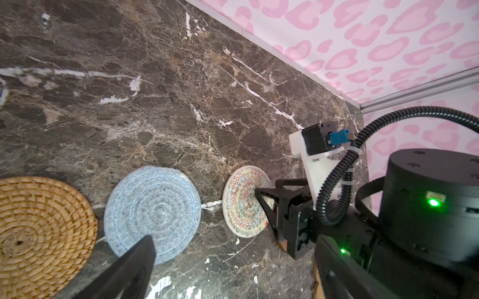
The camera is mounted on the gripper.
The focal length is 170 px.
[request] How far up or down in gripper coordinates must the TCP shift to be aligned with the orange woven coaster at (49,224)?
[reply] 0.038 m down
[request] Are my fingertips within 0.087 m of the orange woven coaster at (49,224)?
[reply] no
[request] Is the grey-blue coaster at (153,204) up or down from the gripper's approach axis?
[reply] down
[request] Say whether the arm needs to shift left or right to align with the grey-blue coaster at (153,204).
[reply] left
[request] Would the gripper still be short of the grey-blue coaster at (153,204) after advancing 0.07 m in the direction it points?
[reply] yes
